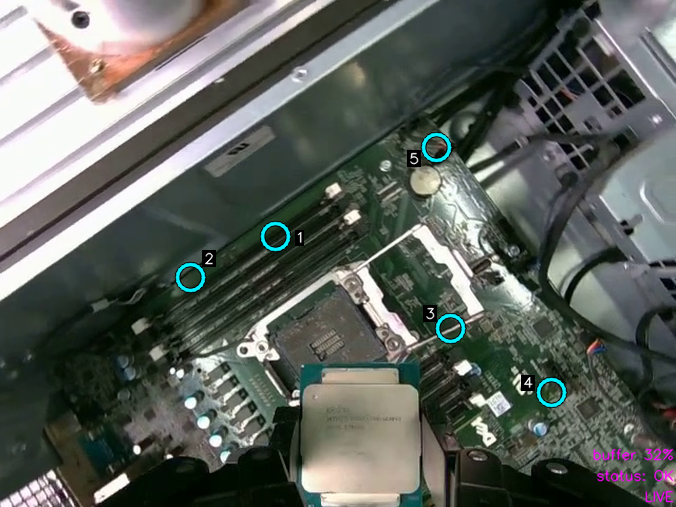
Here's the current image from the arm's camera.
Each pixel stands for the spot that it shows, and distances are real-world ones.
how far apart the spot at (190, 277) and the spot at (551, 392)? approximately 9.7 in
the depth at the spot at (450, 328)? approximately 10.7 in
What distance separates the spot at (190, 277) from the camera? approximately 10.9 in
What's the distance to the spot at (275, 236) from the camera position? approximately 10.8 in
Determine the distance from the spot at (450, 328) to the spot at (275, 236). approximately 5.1 in
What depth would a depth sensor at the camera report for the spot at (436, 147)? approximately 11.0 in
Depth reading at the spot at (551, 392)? approximately 10.6 in
